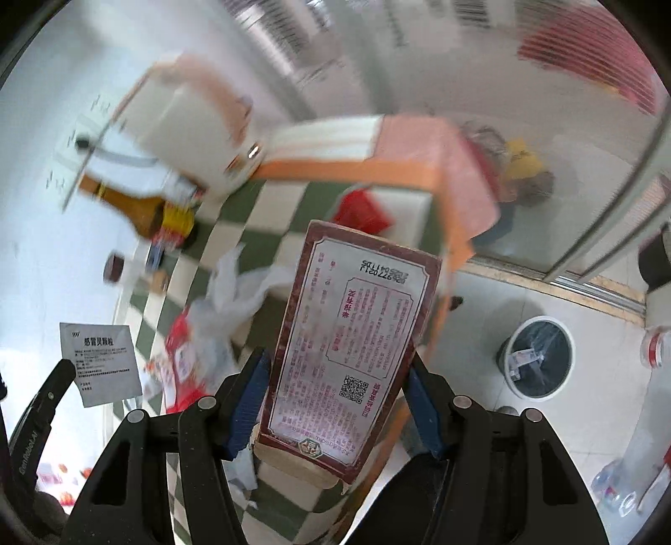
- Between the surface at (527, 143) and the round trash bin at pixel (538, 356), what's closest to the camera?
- The surface at (527, 143)
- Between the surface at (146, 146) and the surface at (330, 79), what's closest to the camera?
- The surface at (146, 146)
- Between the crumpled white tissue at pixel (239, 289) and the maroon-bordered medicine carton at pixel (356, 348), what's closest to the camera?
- The maroon-bordered medicine carton
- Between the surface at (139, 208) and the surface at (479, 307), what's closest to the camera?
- The surface at (139, 208)
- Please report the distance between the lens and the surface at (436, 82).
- 31 cm
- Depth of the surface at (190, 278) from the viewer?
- 38 cm
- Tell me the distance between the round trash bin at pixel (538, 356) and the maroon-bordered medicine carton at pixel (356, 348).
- 87 cm
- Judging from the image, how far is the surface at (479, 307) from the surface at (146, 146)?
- 106 cm
